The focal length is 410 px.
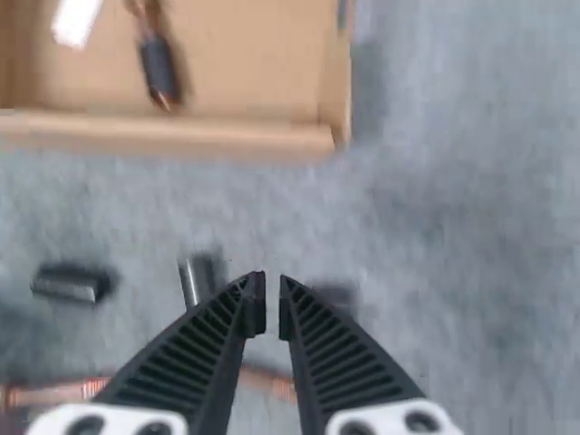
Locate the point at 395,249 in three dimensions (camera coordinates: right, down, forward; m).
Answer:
(0.057, 0.019, 0.241)

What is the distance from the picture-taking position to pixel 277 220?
23.9cm

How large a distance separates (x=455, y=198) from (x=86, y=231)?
0.215 m

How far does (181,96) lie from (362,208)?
124mm

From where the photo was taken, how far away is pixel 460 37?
25.2cm

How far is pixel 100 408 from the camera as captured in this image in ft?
0.240

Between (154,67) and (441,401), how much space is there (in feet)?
0.822

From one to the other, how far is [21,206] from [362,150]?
198 millimetres

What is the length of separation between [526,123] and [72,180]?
270mm

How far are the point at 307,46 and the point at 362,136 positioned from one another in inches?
2.48

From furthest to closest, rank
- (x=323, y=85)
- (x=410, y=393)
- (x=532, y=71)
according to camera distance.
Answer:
1. (x=532, y=71)
2. (x=323, y=85)
3. (x=410, y=393)

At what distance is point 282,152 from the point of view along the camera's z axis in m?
0.203

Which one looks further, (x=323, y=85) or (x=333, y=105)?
(x=323, y=85)

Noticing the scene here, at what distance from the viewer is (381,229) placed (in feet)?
0.792

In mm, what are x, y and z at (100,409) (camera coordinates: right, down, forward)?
(-35, 34, 73)

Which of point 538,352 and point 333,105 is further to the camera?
point 538,352

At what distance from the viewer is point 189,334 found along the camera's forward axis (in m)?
0.102

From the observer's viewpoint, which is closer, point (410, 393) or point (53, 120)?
point (410, 393)

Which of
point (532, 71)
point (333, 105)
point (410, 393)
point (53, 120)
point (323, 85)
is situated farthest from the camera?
point (532, 71)

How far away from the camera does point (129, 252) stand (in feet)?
0.766

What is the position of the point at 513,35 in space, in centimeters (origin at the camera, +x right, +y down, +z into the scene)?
(13.3, -11.3, 25.4)

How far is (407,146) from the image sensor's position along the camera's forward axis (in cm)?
24.5

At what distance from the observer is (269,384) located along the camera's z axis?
0.226 m
